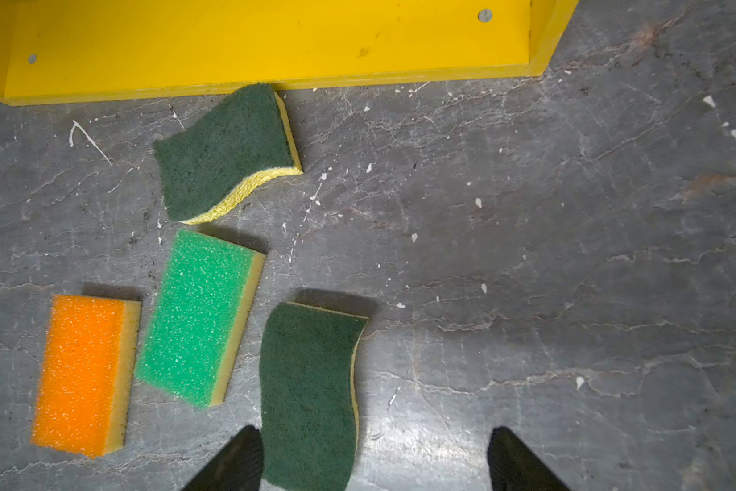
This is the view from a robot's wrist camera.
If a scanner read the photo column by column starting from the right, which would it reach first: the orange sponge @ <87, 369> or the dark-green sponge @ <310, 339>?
the dark-green sponge
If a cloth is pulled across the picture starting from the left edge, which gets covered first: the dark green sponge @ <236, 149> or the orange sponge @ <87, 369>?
the orange sponge
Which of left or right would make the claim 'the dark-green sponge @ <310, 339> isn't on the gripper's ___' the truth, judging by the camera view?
right
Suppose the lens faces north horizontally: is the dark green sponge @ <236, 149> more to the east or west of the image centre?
west
